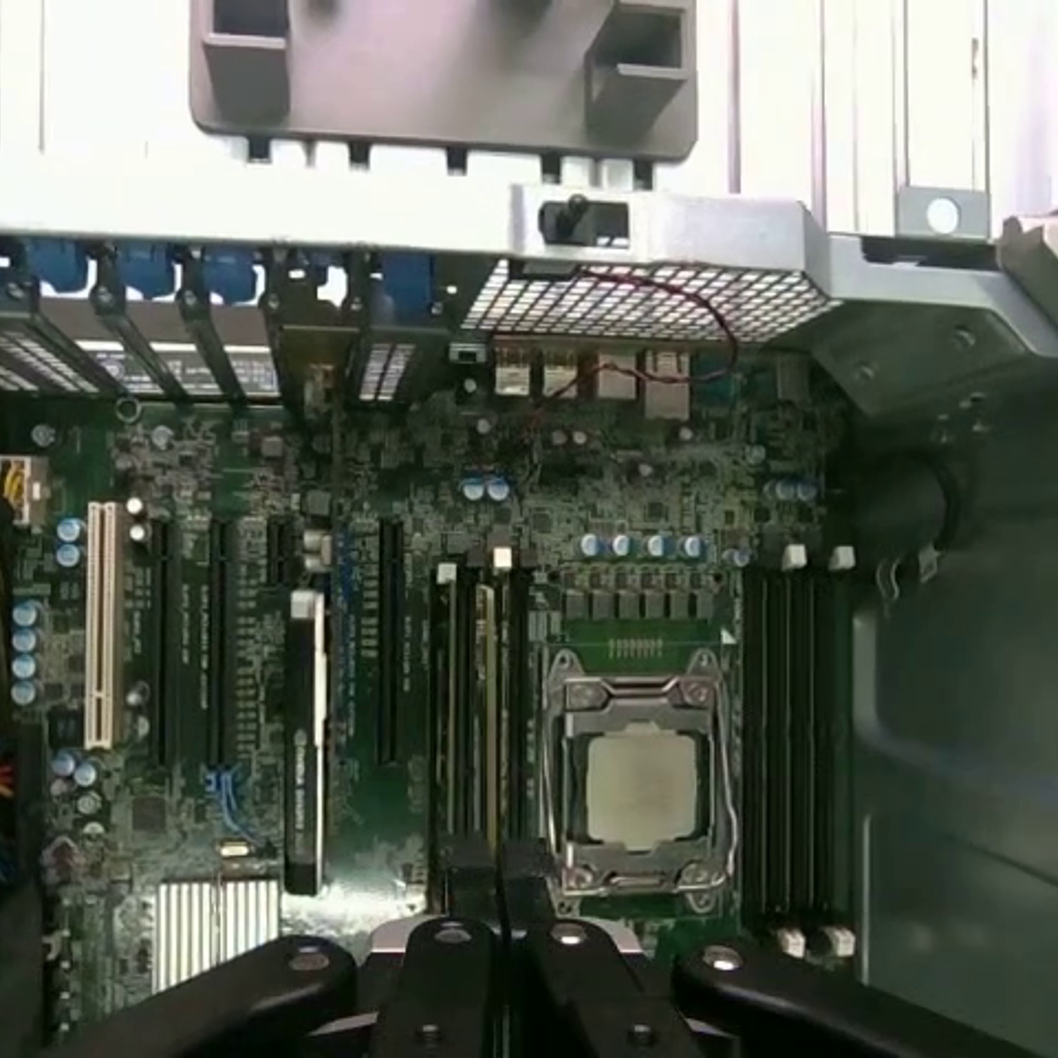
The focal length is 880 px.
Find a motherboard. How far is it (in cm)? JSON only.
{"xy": [325, 644], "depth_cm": 25.6}
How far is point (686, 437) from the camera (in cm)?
33.5
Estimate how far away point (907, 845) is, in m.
0.320
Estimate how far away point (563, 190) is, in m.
0.185
